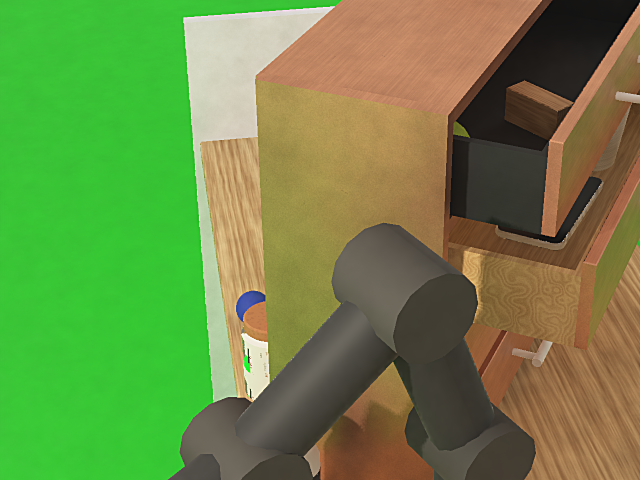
What's the distance to the block at (535, 109) from the camera position, in m? A rough figure will do. Number only. Answer: 1.3
What's the distance to the point at (534, 26) from the camera position, in m? A rough figure will do. Number only. Answer: 1.5
What's the distance to the point at (504, 354) from the camera position, in m? A rough figure will do. Number only. Answer: 1.4
What's the distance to the point at (331, 242) from the camera position, in m? A rough figure will do. Number only. Answer: 1.2
What's the distance to the point at (503, 467) from the camera position, in m? A rough figure will do. Number only. Answer: 1.1
What's the distance to the point at (228, 386) from the camera position, in m? A rough figure will do. Number only. Answer: 2.3
